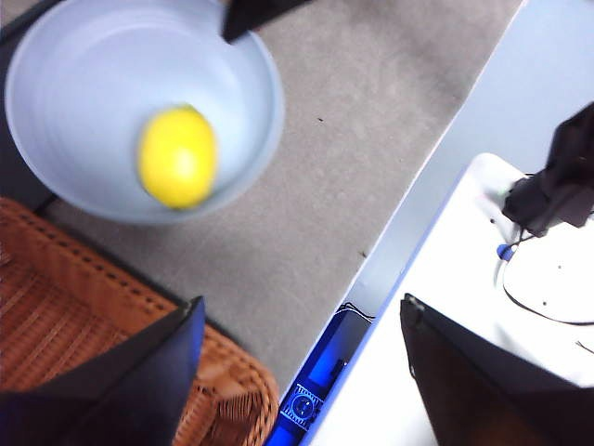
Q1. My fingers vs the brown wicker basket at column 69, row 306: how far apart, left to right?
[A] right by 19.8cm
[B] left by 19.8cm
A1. [B]

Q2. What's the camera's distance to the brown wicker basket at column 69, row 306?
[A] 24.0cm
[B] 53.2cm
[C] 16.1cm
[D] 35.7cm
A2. [D]

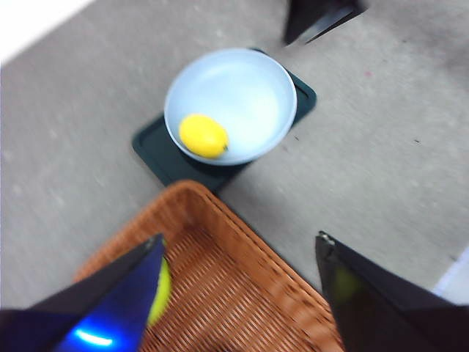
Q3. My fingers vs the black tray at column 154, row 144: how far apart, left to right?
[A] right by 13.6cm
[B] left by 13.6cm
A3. [B]

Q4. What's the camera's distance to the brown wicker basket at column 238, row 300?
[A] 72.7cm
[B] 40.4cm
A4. [B]

